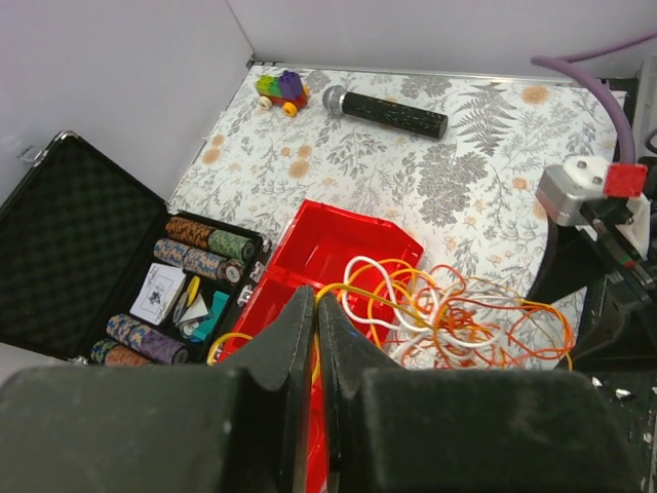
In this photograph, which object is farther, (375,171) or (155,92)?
(155,92)

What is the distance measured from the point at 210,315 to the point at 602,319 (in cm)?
49.3

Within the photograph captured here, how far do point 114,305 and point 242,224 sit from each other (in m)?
0.250

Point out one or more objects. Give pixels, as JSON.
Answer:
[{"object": "yellow wire", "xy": [345, 287]}]

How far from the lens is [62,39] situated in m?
0.569

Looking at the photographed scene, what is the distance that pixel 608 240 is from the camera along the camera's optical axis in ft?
0.891

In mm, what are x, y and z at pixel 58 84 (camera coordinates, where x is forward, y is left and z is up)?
(579, 382, 241)

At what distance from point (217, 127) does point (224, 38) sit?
0.615 feet

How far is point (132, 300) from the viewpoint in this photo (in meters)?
0.666

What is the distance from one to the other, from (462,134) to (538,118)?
11.6cm

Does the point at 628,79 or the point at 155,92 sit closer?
the point at 628,79

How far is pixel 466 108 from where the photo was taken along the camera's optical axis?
679 millimetres

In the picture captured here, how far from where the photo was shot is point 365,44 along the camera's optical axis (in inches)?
30.69

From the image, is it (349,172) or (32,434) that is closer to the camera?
(32,434)

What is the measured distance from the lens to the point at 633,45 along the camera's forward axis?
59.8cm

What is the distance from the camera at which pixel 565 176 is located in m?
0.262

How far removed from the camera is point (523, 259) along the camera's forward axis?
1.779 ft

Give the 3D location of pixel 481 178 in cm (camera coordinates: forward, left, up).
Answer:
(61.3, -24.7, 11.0)
